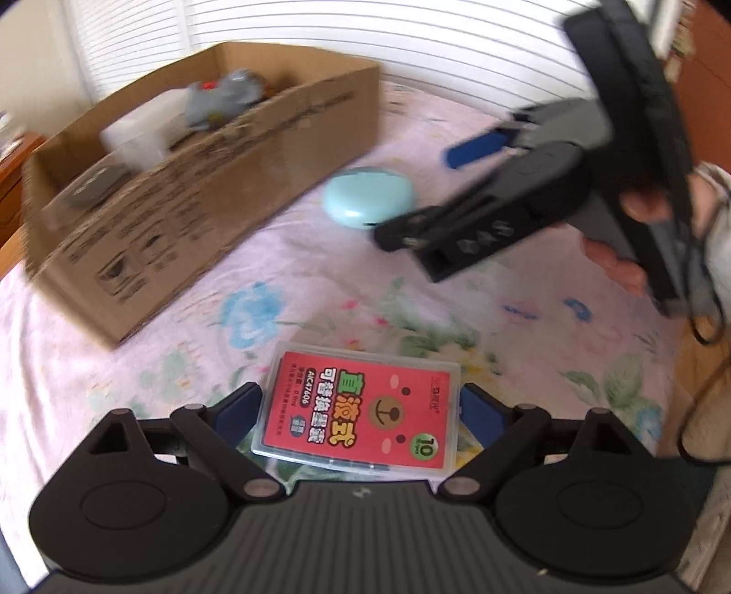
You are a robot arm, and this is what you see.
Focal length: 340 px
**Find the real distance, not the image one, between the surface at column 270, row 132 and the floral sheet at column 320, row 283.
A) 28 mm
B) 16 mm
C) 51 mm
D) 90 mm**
D)

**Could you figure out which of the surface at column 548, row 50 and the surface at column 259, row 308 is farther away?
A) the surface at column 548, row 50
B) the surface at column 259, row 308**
A)

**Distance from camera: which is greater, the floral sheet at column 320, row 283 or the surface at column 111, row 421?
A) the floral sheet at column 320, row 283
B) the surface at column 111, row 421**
A)

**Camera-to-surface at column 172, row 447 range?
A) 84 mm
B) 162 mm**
A)

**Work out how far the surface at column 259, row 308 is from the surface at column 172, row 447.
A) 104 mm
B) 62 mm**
A)

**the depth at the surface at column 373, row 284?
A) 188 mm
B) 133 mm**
A)

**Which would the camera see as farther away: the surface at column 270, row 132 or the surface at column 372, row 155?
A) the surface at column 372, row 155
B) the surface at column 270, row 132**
A)

